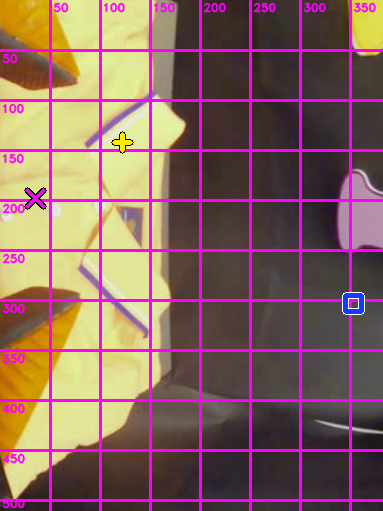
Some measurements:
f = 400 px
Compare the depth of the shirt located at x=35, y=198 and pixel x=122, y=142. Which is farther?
Pixel x=122, y=142
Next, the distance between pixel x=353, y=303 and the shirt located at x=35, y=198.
56.1cm
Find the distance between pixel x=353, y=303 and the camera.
58.4cm
